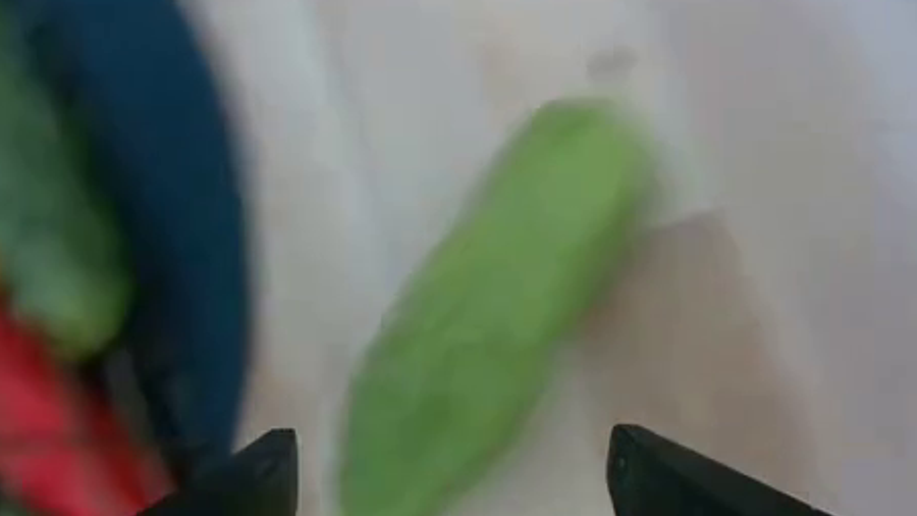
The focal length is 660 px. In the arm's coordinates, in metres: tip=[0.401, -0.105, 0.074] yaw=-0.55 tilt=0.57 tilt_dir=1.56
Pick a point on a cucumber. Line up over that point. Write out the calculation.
Cucumber: pixel (477, 357)
Spot straight below the gripper: (501, 449)
Gap right in the image: about -0.003 m
Gap up in the image: about 0.020 m
Image right, in the arm's axes = (cos(yaw), sin(yaw)) = (cos(-0.55), sin(-0.55)) = (0.853, -0.523)
Image up, in the arm's axes = (-sin(yaw), cos(yaw)) = (0.523, 0.853)
Move = gap right * image right + gap up * image up = -0.003 * (0.853, -0.523) + 0.020 * (0.523, 0.853) = (0.008, 0.019) m
Target = tip + move = (0.401, -0.105) + (0.008, 0.019) = (0.409, -0.086) m
Distance to move = sqrt(0.008^2 + 0.019^2) = 0.021 m
Lined up already (within 0.02 m)? 0.021 >= 0.02, so no
